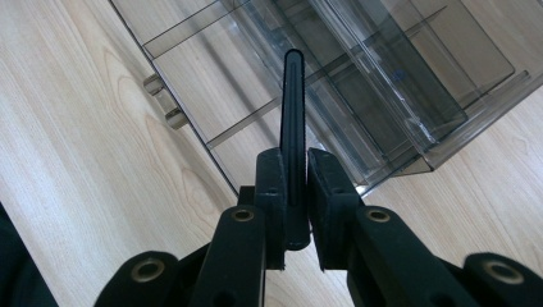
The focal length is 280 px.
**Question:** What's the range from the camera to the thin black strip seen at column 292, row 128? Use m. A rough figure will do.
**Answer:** 0.10 metres.

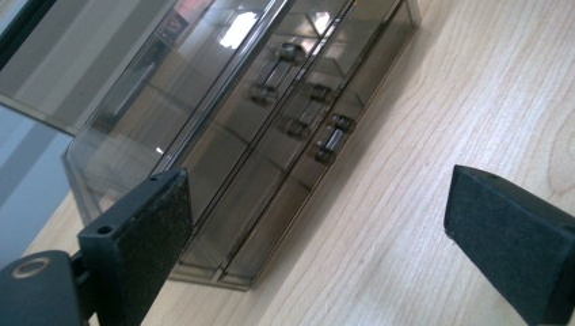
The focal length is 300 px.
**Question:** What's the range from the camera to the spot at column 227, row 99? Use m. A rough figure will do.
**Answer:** 0.14 metres.

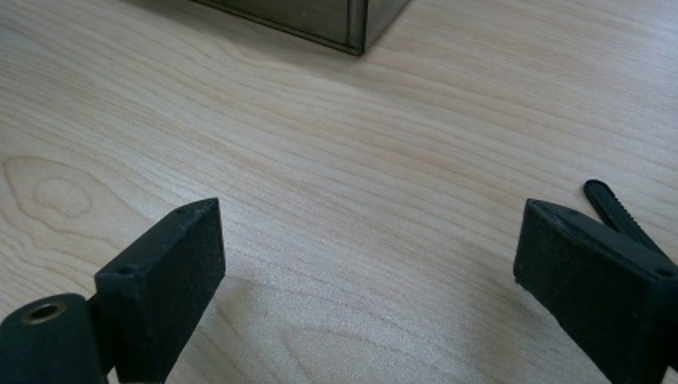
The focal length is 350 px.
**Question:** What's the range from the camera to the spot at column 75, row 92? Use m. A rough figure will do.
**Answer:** 0.15 metres.

